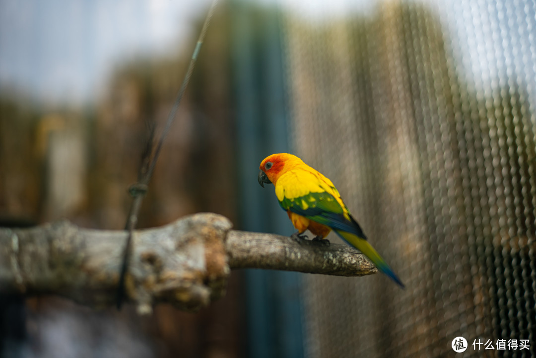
> Let's figure out how wide the parrot is. Use cm. Format: JSON
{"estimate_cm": 8.9}
> What's the distance from my viewpoint to the parrot (cm)? Format: JSON
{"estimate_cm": 64.7}
